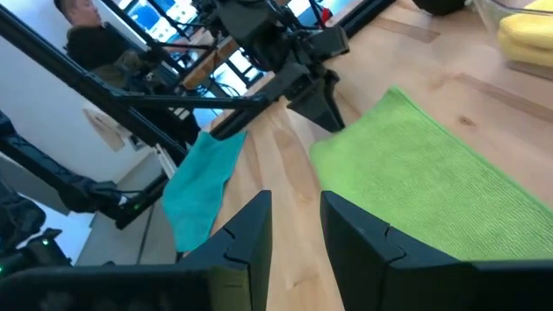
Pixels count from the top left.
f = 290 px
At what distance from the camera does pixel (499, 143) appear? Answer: 26.2 cm
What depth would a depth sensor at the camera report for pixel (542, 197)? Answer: 21.6 cm
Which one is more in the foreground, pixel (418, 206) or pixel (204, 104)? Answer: pixel (418, 206)
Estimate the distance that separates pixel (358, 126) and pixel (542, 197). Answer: 22.1 cm
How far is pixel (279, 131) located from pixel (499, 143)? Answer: 35.1 cm
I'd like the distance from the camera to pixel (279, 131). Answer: 54.7 cm
